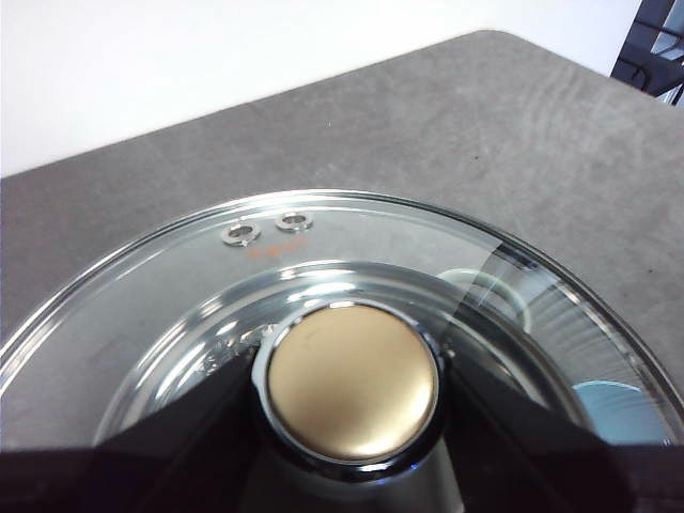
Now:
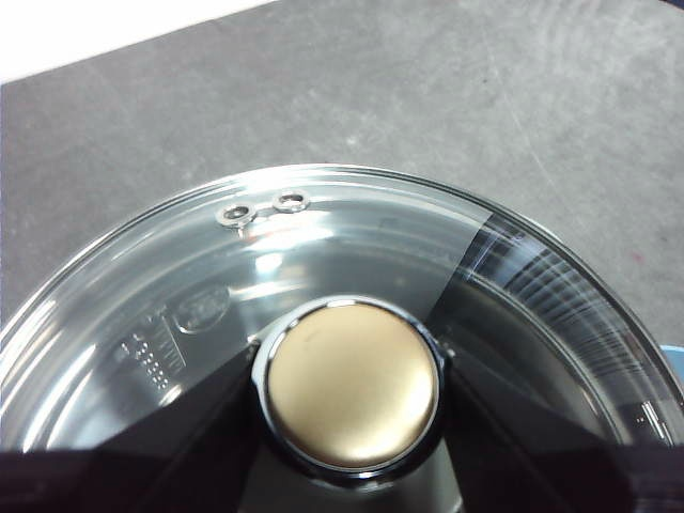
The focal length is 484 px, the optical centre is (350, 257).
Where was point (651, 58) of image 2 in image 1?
[622, 138]
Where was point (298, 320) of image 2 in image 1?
moved
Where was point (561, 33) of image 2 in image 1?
[544, 116]
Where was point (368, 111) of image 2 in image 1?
[377, 182]
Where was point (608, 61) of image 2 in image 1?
[584, 141]
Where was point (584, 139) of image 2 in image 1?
[560, 208]
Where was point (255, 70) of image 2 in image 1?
[284, 146]
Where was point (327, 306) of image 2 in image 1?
moved
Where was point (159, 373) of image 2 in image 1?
hidden
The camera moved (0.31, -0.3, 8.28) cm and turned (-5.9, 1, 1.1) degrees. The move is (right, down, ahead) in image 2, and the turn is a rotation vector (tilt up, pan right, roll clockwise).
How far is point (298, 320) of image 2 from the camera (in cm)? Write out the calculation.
Same point in image 1: it moved, so can't triangulate
Estimated depth: about 11.1 cm
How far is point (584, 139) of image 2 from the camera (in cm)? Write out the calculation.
Same point in image 1: (560, 208)
Lens distortion: small
With the camera's turn undone = (560, 208) rotated by (5.9, -1, -1.1) degrees = (552, 153)
Shift in x = 552 - 584 = -32 px
Pixels from centre = 552 - 350 = 202 px
Depth = (focal length * move right - pixels from centre * move ahead) / shift = (484 * 0.31 - 202 * 8.28) / (-32) = (150.04 - 1672.56) / (-32) = -1522.52 / (-32) = 47.6 cm
